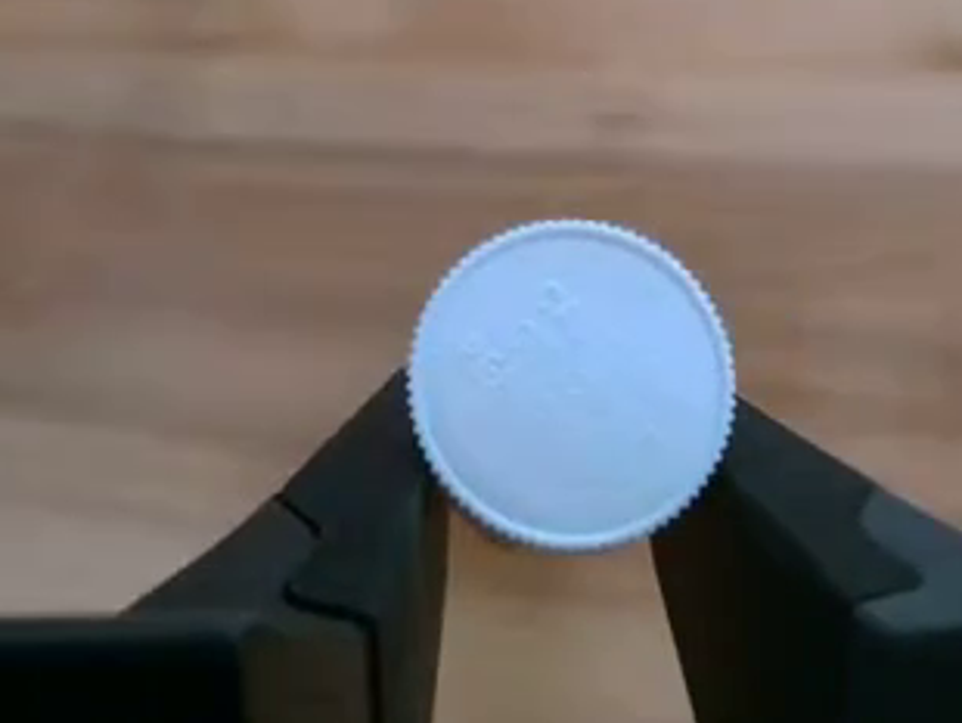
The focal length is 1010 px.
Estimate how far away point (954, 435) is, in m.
0.142
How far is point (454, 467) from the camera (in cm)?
7.8
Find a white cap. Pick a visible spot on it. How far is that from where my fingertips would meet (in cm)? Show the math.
Where the fingertips would meet: pixel (554, 405), depth: about 10.9 cm
White cap: pixel (572, 358), depth: about 7.9 cm
Ahead = object depth - fingertip depth = 7.9 - 10.9 = -3.0 cm
Right of the fingertips: about -0.2 cm
Down from the fingertips: about -0.9 cm
Distance = sqrt(ahead^2 + right^2 + down^2) = sqrt((-3.0)^2 + (-0.2)^2 + (-0.9)^2) = 3.1 cm
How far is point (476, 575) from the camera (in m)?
0.149
